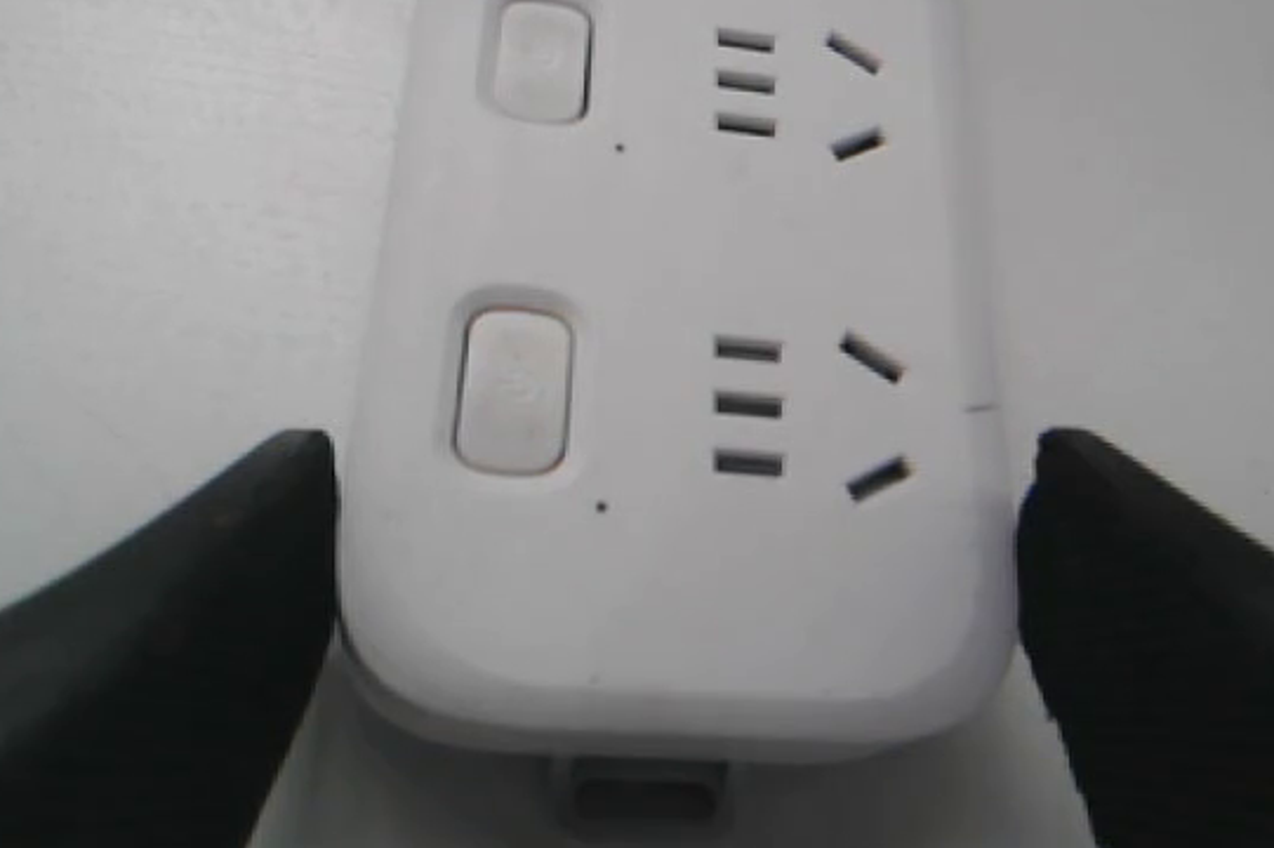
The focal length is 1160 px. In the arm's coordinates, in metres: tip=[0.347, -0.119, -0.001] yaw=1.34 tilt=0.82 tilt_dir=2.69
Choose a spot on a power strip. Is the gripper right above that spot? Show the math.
Power strip: at (684, 613)
Spot straight below the gripper: (692, 563)
Offset right in the picture ≈ -0.003 m
Offset up in the picture ≈ -0.006 m
Picture right, in the arm's axes = (cos(yaw), sin(yaw)) = (cos(1.34), sin(1.34)) = (0.229, 0.973)
Picture up, in the arm's axes = (-sin(yaw), cos(yaw)) = (-0.973, 0.229)
Move = offset right · picture right + offset up · picture up = -0.003 · (0.229, 0.973) + (-0.006) · (-0.973, 0.229) = (0.005, -0.004) m
New position = tip + move = (0.347, -0.119) + (0.005, -0.004) = (0.352, -0.123) m
Distance to move = √(0.005² + (-0.004)²) = 0.006 m
Lined up (within 0.02 m)? 0.006 < 0.02, so yes
